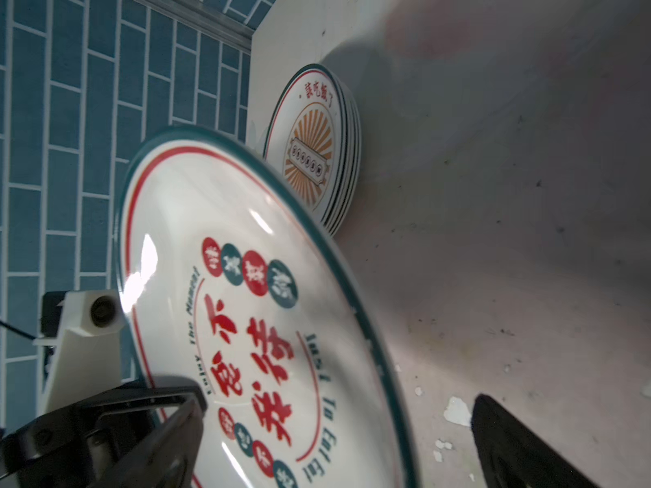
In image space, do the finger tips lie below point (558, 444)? No.
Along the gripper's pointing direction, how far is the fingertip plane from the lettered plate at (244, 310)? Along the gripper's pointing direction, the lettered plate at (244, 310) lies ahead of the fingertips by 4.0cm.
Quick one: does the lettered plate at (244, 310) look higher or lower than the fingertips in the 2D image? In the 2D image, the lettered plate at (244, 310) appears higher than the fingertips.
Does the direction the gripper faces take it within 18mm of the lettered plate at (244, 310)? No
